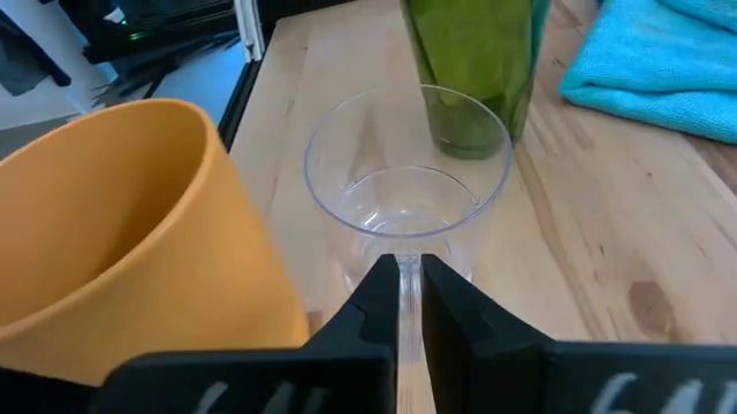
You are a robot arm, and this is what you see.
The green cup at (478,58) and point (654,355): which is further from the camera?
The green cup at (478,58) is more distant.
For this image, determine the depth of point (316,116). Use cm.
The depth is 33.3 cm.
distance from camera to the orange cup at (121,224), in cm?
15.1 cm from the camera.
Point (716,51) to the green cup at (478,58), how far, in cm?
18.8 cm
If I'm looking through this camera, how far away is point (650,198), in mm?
It's about 206 mm away.
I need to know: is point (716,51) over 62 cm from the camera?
no
